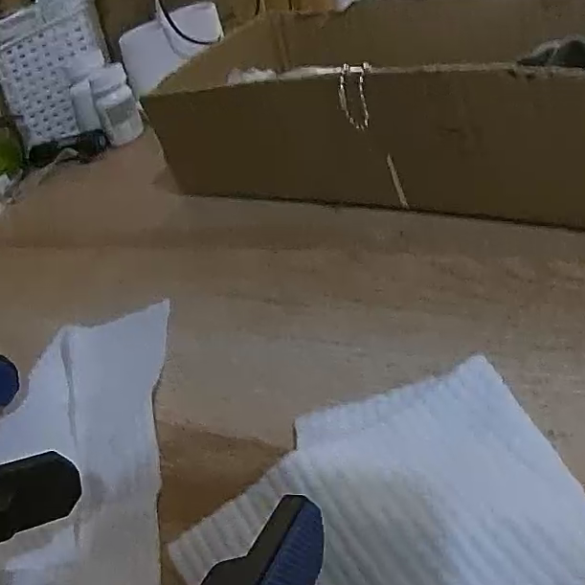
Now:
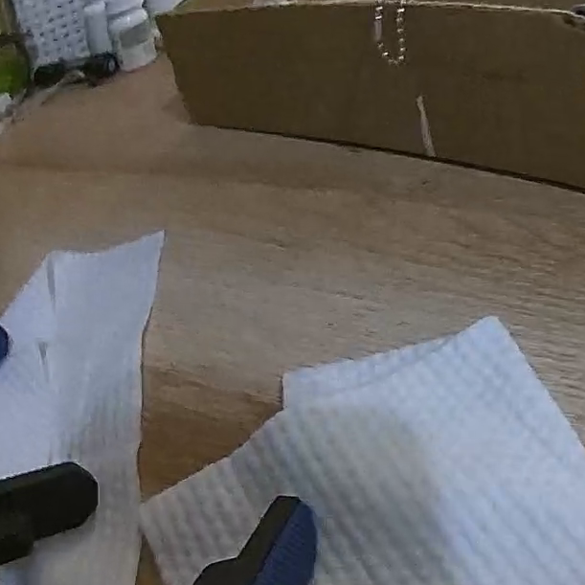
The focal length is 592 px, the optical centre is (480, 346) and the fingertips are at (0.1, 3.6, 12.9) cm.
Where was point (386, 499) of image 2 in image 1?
[388, 522]
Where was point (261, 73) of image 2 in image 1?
[243, 145]
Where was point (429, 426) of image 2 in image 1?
[425, 456]
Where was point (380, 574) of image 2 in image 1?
out of view
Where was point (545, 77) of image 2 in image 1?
[498, 126]
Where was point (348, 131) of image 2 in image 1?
[328, 191]
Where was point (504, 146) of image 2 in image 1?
[470, 193]
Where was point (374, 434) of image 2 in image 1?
[376, 465]
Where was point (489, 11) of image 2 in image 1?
[441, 71]
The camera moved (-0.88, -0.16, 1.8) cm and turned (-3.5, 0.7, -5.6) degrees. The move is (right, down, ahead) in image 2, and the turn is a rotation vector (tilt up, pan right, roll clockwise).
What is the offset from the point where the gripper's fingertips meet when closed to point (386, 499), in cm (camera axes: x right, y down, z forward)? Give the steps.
In image 1: (388, 522)
Lens distortion: too large to triangulate
Depth ≈ 12.4 cm
Right of the camera = (x - centre x) × depth / focal length = (386 - 480) × 12.4 / 592 = -2.0 cm
Down from the camera = (y - centre y) × depth / focal length = (499 - 346) × 12.4 / 592 = 3.2 cm
Offset = (right, down, depth) - fingertips = (-2.0, 3.2, 12.4) - (0.1, 3.6, 12.9) = (-2.1, -0.4, -0.5) cm
Between the fingers? maybe
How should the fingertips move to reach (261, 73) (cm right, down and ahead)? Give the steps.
In image 1: (243, 145)
Lens distortion: too large to triangulate
Depth ≈ 22.0 cm
Right of the camera ≈ -9.3 cm
Down from the camera ≈ -11.6 cm
Offset = (right, down, depth) - fingertips = (-9.3, -11.6, 22.0) - (0.1, 3.6, 12.9) = (-9.4, -15.2, 9.1) cm
Between the fingers? no
